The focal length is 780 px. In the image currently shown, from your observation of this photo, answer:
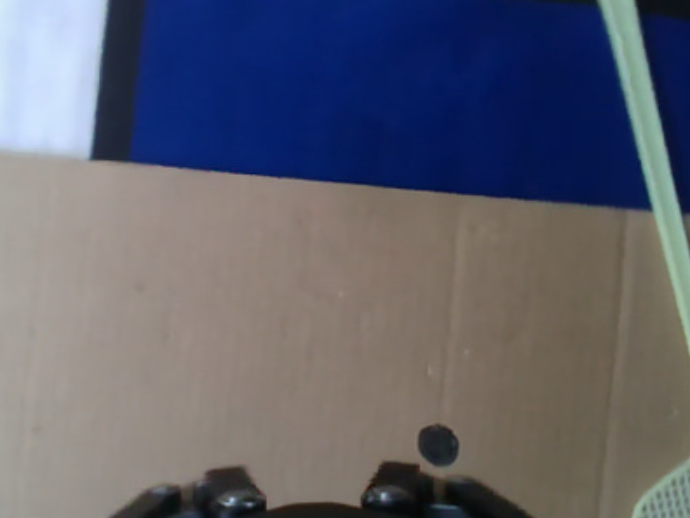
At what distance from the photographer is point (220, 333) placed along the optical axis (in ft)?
1.348

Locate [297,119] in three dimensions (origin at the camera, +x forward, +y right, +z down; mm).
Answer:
(415, -25, -74)

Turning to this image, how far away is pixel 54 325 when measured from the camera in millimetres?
410

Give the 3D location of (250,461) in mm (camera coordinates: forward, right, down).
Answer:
(410, -50, 106)

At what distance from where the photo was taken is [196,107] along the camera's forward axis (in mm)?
415

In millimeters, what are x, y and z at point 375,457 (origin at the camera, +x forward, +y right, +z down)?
(410, 16, 103)

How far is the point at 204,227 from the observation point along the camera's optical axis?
0.412 metres

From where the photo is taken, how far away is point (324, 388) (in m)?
0.411

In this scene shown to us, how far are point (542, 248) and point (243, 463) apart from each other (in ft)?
0.630

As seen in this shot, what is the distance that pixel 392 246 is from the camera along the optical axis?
41.2 cm

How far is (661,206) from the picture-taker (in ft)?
1.345

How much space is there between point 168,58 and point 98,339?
0.152 m

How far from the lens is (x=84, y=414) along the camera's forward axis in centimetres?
41.0

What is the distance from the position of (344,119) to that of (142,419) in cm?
19.0

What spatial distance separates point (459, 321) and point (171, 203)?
163 millimetres

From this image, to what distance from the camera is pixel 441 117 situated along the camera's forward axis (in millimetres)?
415

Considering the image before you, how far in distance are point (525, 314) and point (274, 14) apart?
205 mm

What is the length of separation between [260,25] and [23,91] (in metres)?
0.130
